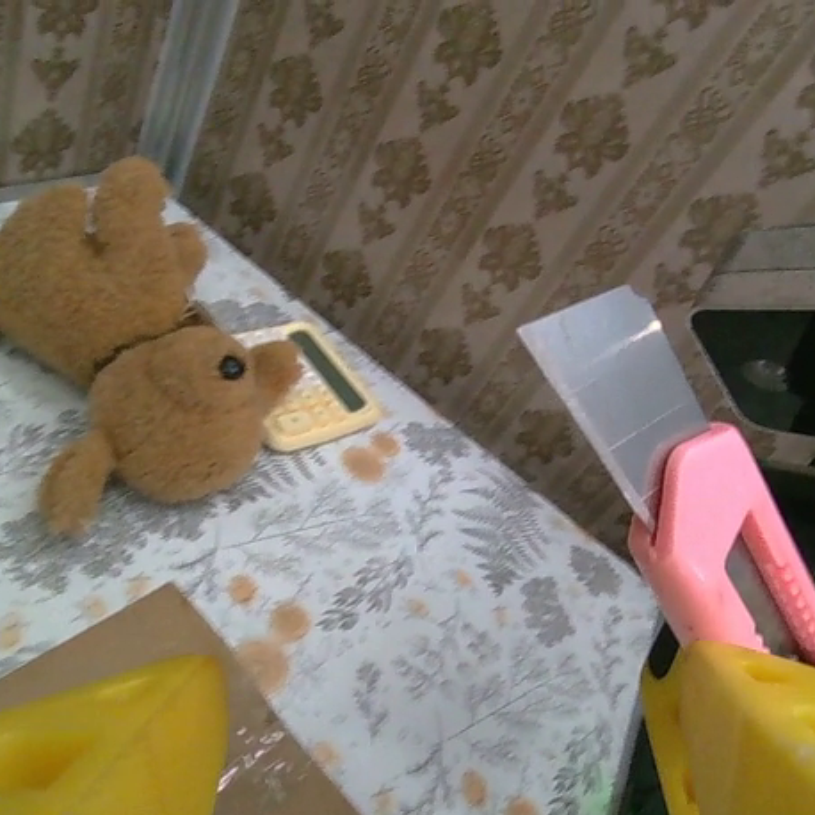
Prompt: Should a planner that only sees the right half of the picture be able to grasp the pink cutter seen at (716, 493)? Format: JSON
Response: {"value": "yes"}

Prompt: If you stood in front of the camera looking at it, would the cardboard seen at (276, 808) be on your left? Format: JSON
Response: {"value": "no"}

